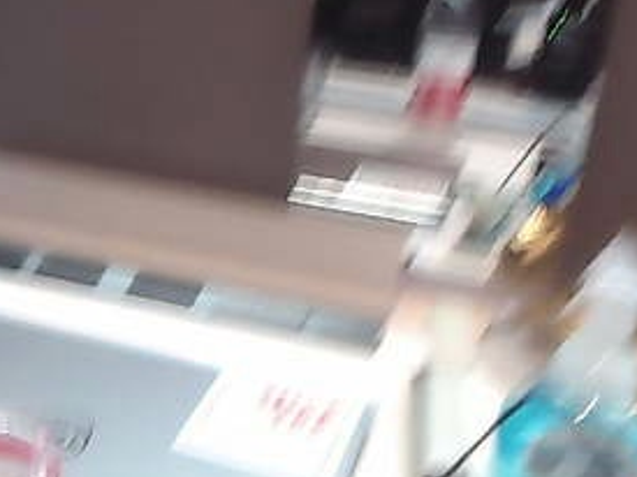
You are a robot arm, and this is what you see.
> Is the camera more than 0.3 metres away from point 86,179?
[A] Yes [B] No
[A]
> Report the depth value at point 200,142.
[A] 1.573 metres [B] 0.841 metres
[B]
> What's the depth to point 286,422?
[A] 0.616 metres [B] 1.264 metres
[A]
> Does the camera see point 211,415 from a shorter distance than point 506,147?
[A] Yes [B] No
[A]
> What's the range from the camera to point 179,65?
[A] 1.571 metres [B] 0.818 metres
[B]
